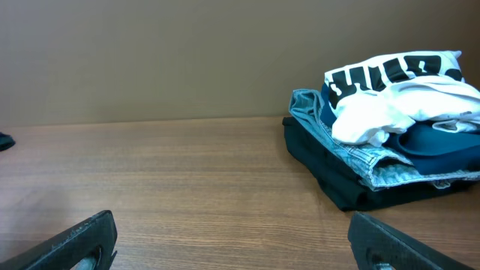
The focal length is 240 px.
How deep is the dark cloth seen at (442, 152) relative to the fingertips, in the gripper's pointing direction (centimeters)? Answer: around 17.3 cm
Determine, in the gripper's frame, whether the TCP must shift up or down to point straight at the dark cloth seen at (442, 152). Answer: down
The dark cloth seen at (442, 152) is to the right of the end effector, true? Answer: yep
